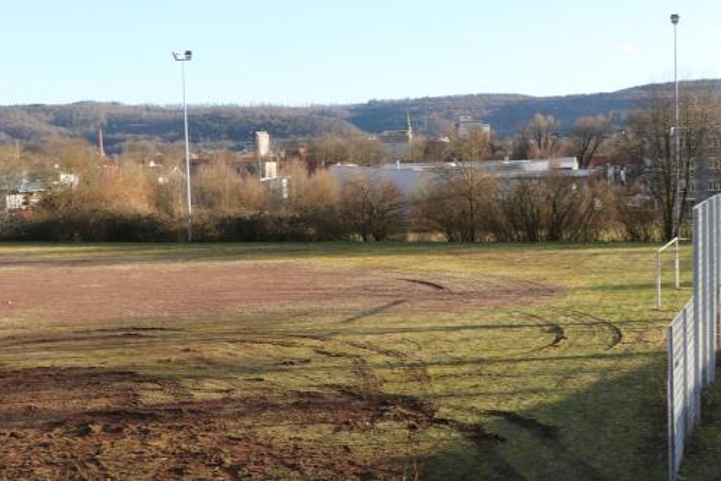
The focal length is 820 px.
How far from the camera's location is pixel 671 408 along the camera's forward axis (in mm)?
7257

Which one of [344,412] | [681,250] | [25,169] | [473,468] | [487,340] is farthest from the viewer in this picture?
[25,169]

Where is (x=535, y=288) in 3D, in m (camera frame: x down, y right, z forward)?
(1.30, 4.75, 22.34)

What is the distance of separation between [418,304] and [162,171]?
51.6m

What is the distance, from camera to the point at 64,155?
58669 millimetres

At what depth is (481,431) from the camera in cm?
962

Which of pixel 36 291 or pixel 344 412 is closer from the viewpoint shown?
pixel 344 412

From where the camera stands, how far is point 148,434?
10026 mm

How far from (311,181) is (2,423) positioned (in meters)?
39.1

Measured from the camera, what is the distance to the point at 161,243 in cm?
4652

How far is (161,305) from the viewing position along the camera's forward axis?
21.7 meters

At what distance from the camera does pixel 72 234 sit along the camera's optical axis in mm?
49801

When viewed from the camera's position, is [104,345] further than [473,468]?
Yes

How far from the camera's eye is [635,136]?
39.0m

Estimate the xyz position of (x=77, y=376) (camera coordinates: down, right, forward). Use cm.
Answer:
(218, -454, 1337)

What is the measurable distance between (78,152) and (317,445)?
179 ft

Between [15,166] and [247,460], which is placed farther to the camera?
[15,166]

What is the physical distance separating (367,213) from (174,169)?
22588 millimetres

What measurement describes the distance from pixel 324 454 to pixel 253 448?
848 millimetres

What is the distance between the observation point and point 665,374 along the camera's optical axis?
1190 cm

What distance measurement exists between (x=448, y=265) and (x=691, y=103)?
50.2 feet

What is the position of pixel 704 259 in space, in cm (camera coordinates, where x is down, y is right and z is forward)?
(24, 435, 1034)

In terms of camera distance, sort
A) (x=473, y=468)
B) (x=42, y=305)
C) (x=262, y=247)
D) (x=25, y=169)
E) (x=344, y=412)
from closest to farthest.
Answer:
1. (x=473, y=468)
2. (x=344, y=412)
3. (x=42, y=305)
4. (x=262, y=247)
5. (x=25, y=169)
